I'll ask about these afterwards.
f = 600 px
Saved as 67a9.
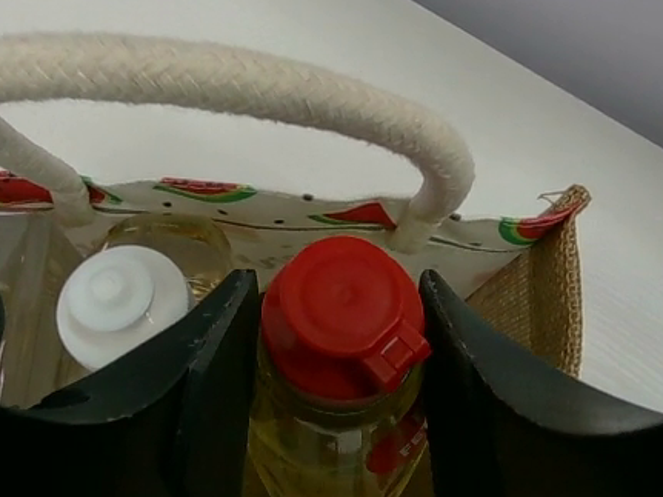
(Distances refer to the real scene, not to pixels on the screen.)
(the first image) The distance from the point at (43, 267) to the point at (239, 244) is 6 centimetres.
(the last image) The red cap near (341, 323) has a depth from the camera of 11 centimetres.
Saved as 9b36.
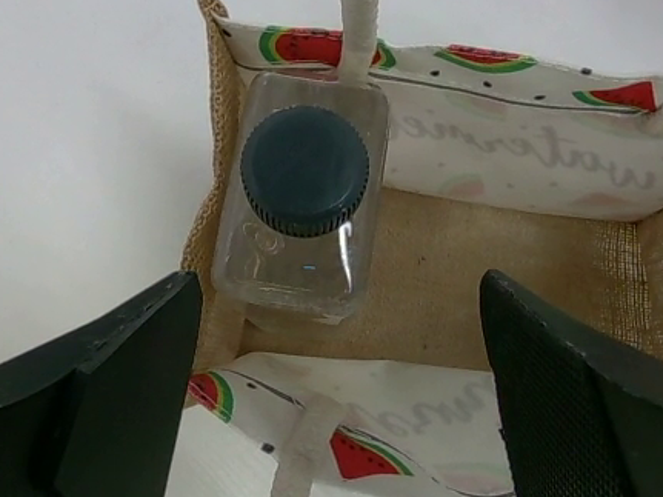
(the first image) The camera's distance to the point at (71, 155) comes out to 35 centimetres.
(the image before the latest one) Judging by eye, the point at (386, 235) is 19 centimetres from the camera.
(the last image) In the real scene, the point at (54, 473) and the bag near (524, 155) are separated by 23 centimetres, point to point.
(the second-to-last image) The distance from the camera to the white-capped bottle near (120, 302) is 13 centimetres.
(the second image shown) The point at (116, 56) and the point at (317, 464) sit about 28 centimetres from each other.
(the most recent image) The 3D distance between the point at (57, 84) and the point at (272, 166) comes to 25 centimetres.
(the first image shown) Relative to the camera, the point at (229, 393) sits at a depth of 11 centimetres.
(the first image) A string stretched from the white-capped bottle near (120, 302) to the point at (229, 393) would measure 4 centimetres.
